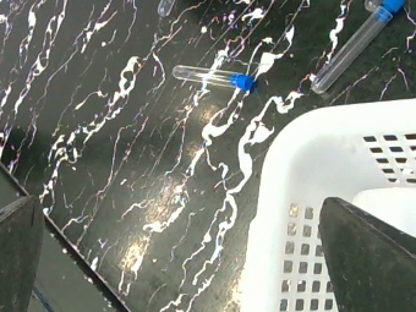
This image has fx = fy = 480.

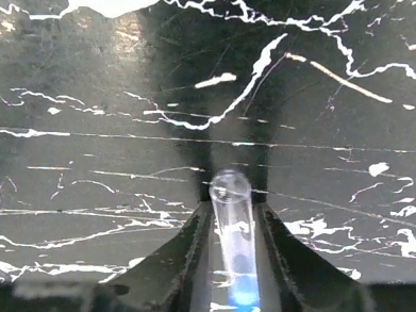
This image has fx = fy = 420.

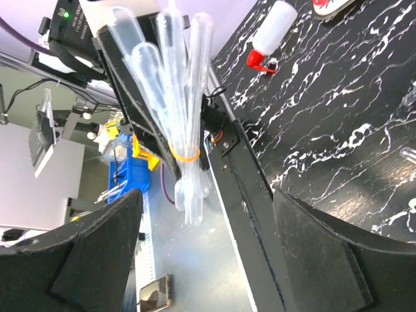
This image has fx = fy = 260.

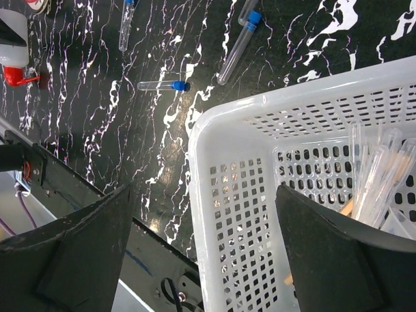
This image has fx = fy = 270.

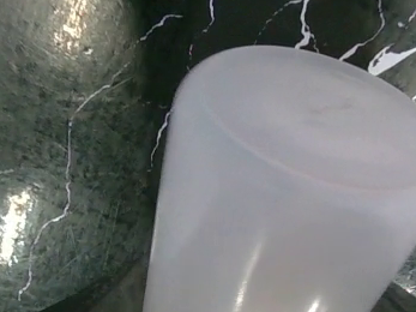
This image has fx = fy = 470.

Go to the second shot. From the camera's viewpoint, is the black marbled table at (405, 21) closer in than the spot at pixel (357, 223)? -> yep
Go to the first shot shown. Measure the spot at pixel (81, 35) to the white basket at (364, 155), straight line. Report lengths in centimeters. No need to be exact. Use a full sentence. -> The white basket at (364, 155) lies at a distance from the spot at pixel (81, 35) of about 40 cm.
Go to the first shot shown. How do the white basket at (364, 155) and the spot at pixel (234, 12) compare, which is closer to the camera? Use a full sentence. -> Between the white basket at (364, 155) and the spot at pixel (234, 12), the one closer to the camera is the white basket at (364, 155).
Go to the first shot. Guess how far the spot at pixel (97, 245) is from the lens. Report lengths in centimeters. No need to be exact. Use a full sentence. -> Seen from the camera, the spot at pixel (97, 245) lies at a depth of 47 cm.
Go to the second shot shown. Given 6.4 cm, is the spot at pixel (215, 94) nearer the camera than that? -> nope
